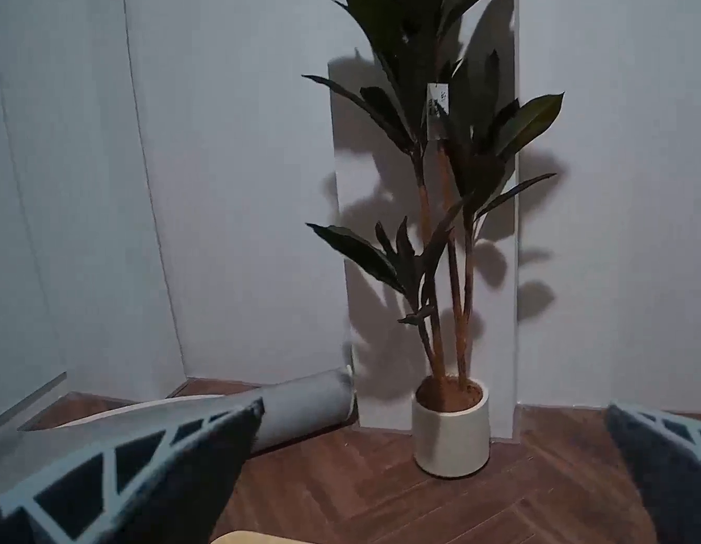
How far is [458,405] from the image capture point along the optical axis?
4.479 ft

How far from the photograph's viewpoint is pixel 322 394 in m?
1.599

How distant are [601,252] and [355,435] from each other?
37.72 inches

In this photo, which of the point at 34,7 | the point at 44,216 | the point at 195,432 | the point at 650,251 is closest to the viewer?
the point at 195,432

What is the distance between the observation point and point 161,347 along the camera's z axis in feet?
6.520

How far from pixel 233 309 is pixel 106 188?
0.590 metres

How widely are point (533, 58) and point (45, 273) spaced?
6.016ft

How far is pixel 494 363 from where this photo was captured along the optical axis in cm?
146.4

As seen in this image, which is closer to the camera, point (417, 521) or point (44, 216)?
point (417, 521)

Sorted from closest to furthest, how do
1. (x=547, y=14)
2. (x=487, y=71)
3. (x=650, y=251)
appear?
(x=487, y=71)
(x=547, y=14)
(x=650, y=251)

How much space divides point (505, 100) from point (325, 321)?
0.974m

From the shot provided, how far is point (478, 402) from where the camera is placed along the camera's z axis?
1362 millimetres

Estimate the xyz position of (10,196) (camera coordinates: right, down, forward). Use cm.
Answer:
(-119.9, -26.1, 179.1)

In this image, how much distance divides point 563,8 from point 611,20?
134 mm

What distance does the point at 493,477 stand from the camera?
1.336 m

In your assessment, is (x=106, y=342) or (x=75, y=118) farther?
(x=106, y=342)

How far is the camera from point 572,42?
1.289 metres

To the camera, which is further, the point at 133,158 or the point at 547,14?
the point at 133,158

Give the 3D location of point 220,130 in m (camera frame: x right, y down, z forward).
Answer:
(-0.439, -0.464, 1.722)

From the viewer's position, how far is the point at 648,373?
4.876ft

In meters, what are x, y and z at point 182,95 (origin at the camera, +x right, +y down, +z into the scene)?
(-0.568, -0.583, 1.729)

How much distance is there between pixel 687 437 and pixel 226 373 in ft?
6.819

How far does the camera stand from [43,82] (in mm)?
1662
